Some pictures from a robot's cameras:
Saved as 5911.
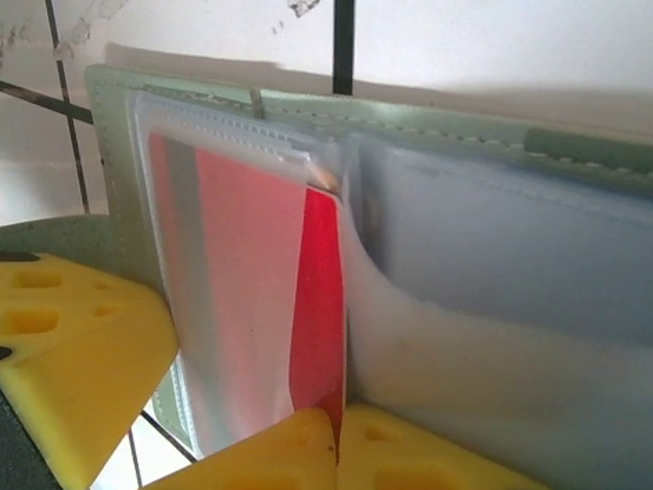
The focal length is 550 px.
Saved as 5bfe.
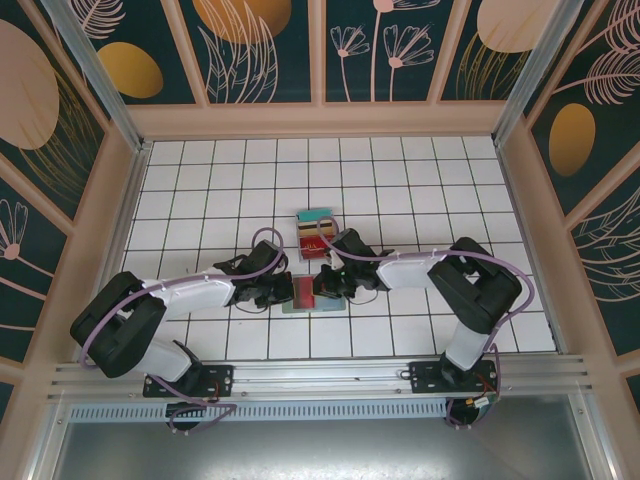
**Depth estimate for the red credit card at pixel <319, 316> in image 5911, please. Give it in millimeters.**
85 mm.

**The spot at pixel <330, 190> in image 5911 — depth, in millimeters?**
75 mm.

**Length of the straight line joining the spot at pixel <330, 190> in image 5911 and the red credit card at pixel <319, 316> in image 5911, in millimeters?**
21 mm.

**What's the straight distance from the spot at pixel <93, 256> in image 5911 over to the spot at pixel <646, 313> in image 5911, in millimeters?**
130 mm.

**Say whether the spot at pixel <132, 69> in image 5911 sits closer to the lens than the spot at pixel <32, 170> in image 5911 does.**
Yes.

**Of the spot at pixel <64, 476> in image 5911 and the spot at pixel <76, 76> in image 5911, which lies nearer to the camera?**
The spot at pixel <64, 476> in image 5911.

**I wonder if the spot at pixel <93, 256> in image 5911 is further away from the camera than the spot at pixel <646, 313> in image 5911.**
Yes.

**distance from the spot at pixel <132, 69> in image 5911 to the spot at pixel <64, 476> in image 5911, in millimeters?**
84 mm.

